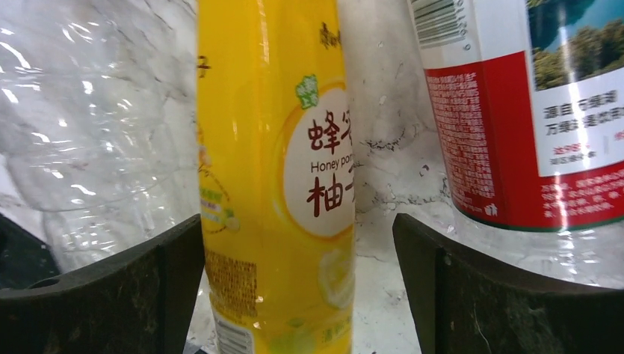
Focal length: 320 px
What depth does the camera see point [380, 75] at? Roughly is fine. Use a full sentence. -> Relative to the camera, point [380, 75] sits at a depth of 15 cm.
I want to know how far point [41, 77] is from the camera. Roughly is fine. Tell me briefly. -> The scene depth at point [41, 77] is 18 cm.
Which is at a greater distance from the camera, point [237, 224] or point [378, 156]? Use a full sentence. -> Checking point [237, 224] against point [378, 156], the farther from the camera turns out to be point [378, 156].
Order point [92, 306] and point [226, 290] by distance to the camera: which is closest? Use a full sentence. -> Between point [92, 306] and point [226, 290], the one closer to the camera is point [92, 306].
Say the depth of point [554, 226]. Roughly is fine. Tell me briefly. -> Point [554, 226] is at a depth of 9 cm.
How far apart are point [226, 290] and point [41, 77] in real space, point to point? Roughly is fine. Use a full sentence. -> The direct distance between point [226, 290] and point [41, 77] works out to 16 cm.
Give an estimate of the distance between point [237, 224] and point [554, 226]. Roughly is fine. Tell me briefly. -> Between point [237, 224] and point [554, 226], the distance is 10 cm.
